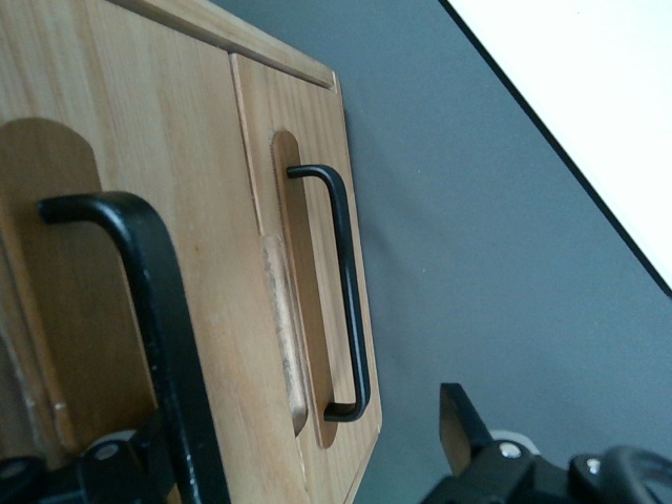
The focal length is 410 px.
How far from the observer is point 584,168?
11.92 inches

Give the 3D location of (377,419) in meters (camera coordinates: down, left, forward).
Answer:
(0.164, -0.036, 0.395)

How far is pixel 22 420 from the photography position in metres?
0.103

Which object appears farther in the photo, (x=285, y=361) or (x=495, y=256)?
(x=495, y=256)

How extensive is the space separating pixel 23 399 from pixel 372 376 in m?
0.317

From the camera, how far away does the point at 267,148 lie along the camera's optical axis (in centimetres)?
22.7

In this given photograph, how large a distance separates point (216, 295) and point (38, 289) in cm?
7.9

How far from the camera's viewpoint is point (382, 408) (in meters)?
0.416

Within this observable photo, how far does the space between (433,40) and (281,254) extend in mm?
217

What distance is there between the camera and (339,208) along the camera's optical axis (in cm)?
24.3

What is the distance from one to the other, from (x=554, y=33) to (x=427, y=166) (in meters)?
0.130

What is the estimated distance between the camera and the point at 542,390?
0.355 m

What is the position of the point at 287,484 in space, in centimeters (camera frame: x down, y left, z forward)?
(13.1, 3.0, 22.6)

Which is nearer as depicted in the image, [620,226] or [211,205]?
[211,205]

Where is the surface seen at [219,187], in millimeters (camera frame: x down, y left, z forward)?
(-30, 56, 186)

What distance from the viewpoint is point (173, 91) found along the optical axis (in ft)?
0.527

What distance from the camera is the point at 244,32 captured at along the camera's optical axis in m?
0.212

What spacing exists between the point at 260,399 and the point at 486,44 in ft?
0.970

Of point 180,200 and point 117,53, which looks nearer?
point 117,53

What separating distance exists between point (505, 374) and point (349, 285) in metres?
0.205

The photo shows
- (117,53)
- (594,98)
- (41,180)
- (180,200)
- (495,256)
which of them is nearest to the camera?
(41,180)

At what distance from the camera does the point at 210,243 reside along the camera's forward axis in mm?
177

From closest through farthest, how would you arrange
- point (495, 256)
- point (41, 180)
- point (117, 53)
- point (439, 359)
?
point (41, 180) → point (117, 53) → point (495, 256) → point (439, 359)
